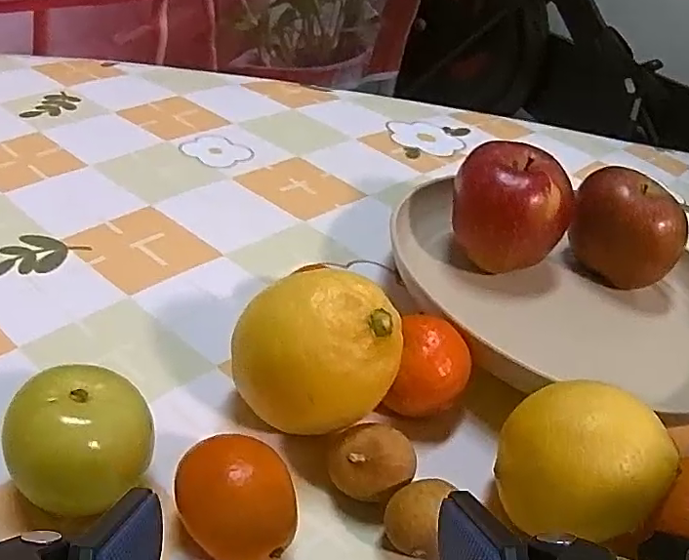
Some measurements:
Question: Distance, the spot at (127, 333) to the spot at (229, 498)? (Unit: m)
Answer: The spot at (127, 333) and the spot at (229, 498) sit about 0.114 metres from each other.

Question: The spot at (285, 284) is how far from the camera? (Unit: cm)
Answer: Seen from the camera, the spot at (285, 284) lies at a depth of 23.5 centimetres.

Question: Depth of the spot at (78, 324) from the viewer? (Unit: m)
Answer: Looking through the camera, the spot at (78, 324) is about 0.281 metres away.

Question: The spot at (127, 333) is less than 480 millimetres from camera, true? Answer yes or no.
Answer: Yes

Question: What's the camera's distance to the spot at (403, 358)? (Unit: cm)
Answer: The spot at (403, 358) has a depth from the camera of 26.2 centimetres.

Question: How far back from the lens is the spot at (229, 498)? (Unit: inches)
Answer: The spot at (229, 498) sits 7.6 inches from the camera.

